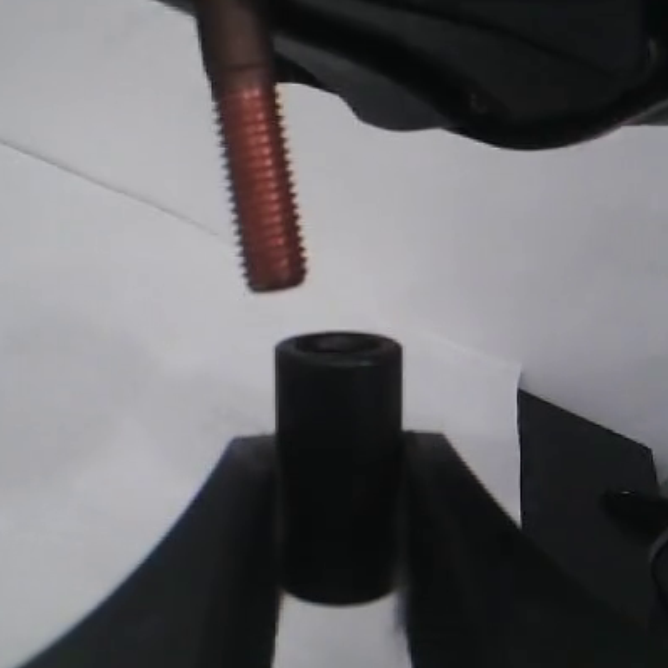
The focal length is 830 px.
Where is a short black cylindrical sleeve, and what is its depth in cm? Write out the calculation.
Pixel: (338, 403)
Opposite edges: (337, 333), (342, 604)
Apparent size = √((342 − 337)² + (604 − 333)²) = 271 px
Physical size ≈ 3.5 cm
Distance from the camera = focal length × physical size / apparent size = 830 × 3.5 / 271 = 10.7 cm
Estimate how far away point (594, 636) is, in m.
0.069
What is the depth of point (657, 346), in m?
0.663
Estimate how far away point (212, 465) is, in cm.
52.3
